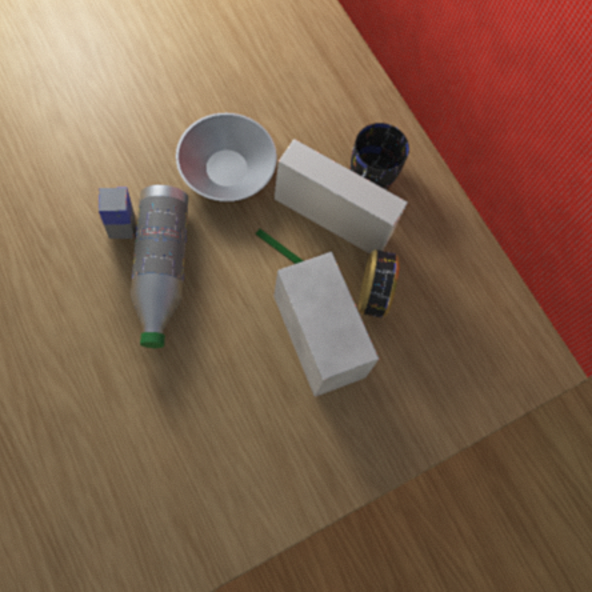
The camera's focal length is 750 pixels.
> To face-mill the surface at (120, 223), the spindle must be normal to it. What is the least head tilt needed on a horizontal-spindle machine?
Roughly 0°
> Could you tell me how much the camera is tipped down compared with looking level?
Roughly 70°
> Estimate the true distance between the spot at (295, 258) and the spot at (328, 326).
Roughly 6 inches
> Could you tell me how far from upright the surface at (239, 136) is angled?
Roughly 48°
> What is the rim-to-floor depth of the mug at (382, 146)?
Roughly 3 inches
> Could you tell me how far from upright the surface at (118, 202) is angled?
Roughly 90°
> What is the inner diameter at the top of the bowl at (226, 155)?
Roughly 5 inches
